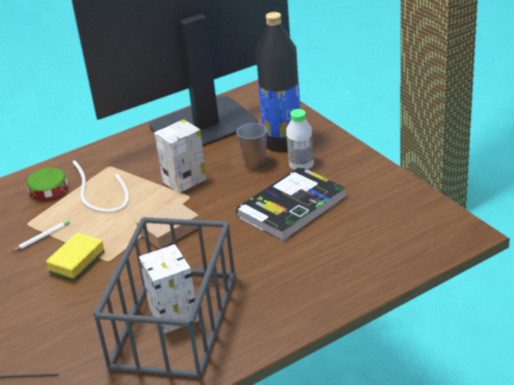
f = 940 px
1. Is the gap between the camera and the bottle located at x=299, y=141 smaller than 4 meters?
yes
2. Estimate the real-world distance between the bottle located at x=299, y=141 and the can located at x=47, y=184.
The real-world distance between the bottle located at x=299, y=141 and the can located at x=47, y=184 is approximately 0.54 meters.
3. How far does the can located at x=47, y=184 lie from the point of view of this shot?
Measured from the camera, the can located at x=47, y=184 is 2.00 meters away.
4. How far does the pencil located at x=42, y=235 lie from the point of view of this shot?
The pencil located at x=42, y=235 has a depth from the camera of 1.89 meters.
5. Can you tell me which is farther away, the spot at x=404, y=83 or the spot at x=326, y=242?
Given the spot at x=404, y=83 and the spot at x=326, y=242, the farther one from the lens is the spot at x=404, y=83.
